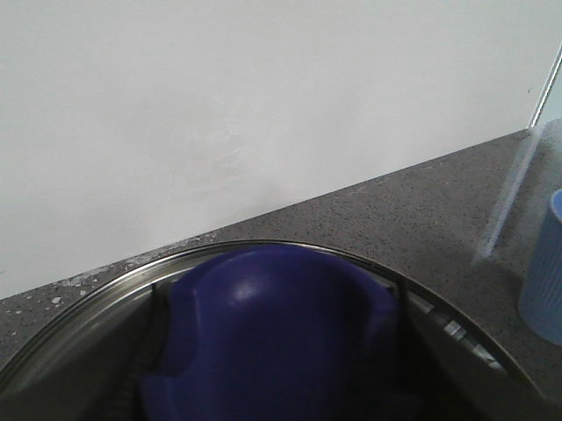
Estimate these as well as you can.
- camera to point (472, 160) distance pls
- approximately 56.4 cm
- How much is the distance from point (202, 158) to point (119, 404)?
- approximately 32.7 cm
- What is the distance between the camera and point (114, 203)?
- approximately 36.0 cm
- Camera distance of point (119, 404)?
- approximately 6.6 cm
